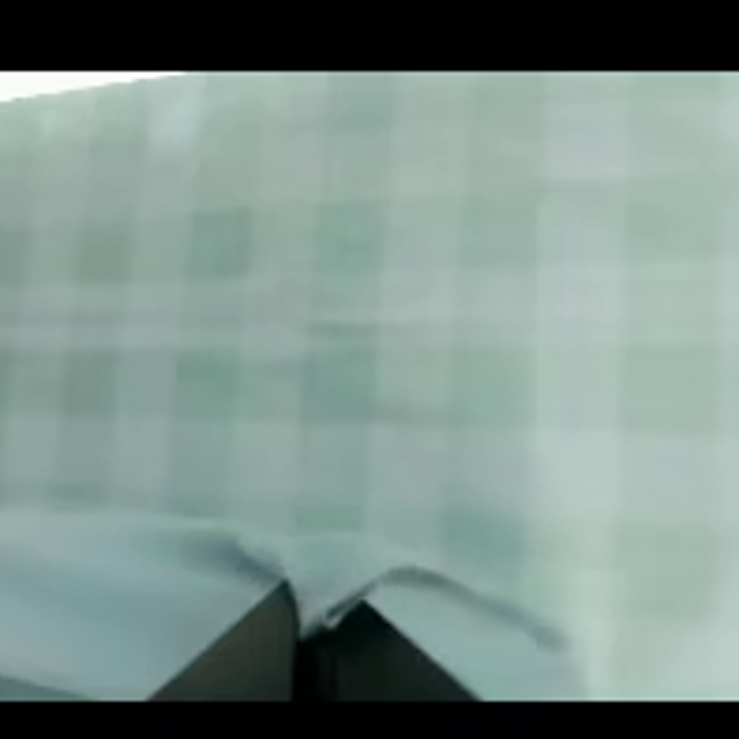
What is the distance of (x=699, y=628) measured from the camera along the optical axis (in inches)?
14.79

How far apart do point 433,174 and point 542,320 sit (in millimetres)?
100

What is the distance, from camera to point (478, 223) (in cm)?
45.0

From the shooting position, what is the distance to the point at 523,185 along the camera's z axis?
1.465 feet

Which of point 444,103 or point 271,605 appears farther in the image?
point 444,103

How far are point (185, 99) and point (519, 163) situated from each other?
0.21 meters

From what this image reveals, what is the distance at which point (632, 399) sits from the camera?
408 mm

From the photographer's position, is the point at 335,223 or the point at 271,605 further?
the point at 335,223

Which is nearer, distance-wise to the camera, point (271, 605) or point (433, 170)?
point (271, 605)

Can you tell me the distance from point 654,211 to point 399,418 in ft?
0.51

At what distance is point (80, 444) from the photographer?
49.3 cm

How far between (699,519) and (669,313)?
0.311 ft

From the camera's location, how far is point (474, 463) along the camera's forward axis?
42.3 centimetres

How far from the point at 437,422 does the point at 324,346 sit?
0.07 m

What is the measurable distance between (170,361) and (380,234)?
0.14 meters

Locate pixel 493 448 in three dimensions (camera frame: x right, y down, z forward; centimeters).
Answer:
(6.0, 3.8, 42.1)

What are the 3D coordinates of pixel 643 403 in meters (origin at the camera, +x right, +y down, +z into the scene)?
(0.125, 0.016, 0.406)

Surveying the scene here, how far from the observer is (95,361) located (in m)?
0.50

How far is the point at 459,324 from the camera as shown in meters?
0.44

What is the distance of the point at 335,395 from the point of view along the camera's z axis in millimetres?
453

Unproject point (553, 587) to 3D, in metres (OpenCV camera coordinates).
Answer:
(0.085, 0.101, 0.399)
